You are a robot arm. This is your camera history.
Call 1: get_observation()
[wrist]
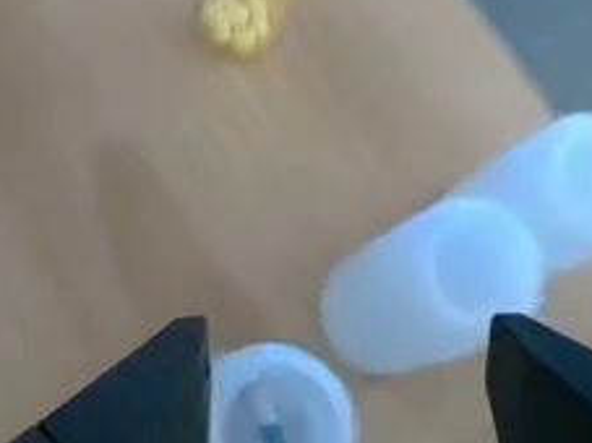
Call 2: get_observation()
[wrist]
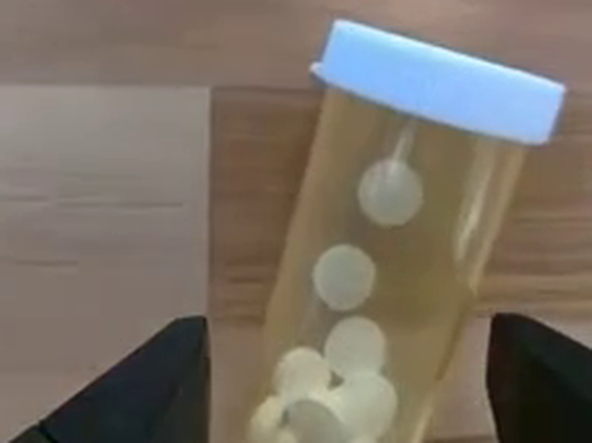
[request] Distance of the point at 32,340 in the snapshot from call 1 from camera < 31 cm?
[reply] yes
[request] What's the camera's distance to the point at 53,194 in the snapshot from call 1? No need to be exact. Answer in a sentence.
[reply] In camera coordinates, the point at 53,194 in the snapshot from call 1 has a depth of 22 cm.
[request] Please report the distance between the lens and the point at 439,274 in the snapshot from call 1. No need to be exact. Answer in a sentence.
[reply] As far as I can tell, the point at 439,274 in the snapshot from call 1 is 18 cm from the camera.
